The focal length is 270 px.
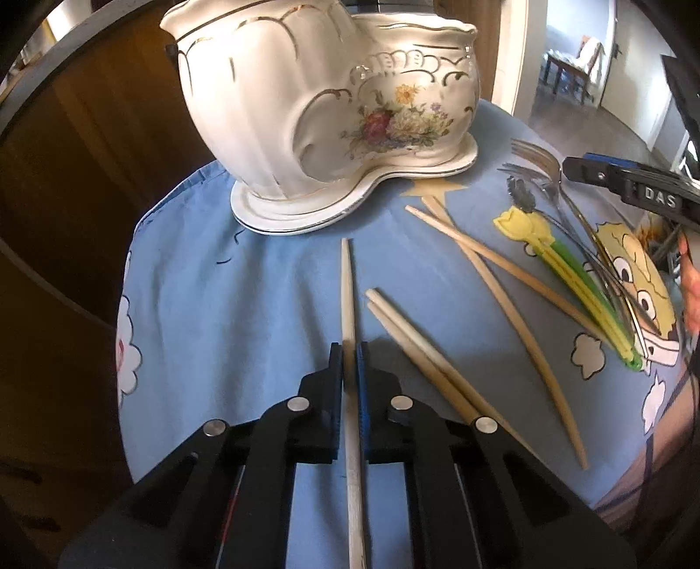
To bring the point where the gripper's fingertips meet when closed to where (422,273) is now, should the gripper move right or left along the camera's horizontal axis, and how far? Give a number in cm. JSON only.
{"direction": "right", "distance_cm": 4.2}

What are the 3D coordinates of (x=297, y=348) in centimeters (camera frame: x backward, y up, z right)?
(-13.0, -3.0, -2.4)

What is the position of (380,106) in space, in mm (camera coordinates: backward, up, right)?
(-110, 90, 17)

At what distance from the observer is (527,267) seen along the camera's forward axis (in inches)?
5.50

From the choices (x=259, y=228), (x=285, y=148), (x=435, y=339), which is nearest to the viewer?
(x=285, y=148)

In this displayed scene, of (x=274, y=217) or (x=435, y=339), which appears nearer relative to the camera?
(x=435, y=339)

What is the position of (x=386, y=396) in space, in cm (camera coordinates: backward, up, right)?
(-8.3, -3.6, 1.3)

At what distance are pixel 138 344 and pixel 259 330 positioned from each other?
0.091 meters

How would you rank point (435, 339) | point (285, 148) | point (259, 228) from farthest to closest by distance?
point (259, 228) → point (435, 339) → point (285, 148)

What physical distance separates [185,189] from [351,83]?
0.183 metres

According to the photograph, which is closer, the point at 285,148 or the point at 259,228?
the point at 285,148

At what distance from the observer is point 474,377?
114mm

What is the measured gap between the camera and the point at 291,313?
14.0 cm

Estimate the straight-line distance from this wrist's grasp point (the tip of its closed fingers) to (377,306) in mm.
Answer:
31

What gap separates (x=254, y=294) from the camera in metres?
0.147

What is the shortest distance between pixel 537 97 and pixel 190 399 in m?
2.690

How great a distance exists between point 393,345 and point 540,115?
6.922 feet

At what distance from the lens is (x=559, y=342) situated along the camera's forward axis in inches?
4.49

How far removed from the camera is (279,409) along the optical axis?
0.235 feet

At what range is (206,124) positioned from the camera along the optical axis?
0.092m

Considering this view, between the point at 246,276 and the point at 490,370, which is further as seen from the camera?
the point at 246,276

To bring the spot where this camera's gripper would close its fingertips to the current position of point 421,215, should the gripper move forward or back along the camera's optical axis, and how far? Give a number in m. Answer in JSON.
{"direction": "forward", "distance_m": 0.031}

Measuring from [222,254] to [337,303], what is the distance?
85 millimetres

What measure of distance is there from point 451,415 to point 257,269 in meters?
0.132

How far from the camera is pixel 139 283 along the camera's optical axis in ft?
0.507

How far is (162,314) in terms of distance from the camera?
0.145 meters

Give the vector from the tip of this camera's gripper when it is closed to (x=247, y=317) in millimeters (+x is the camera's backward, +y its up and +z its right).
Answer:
(-9, 18, -54)
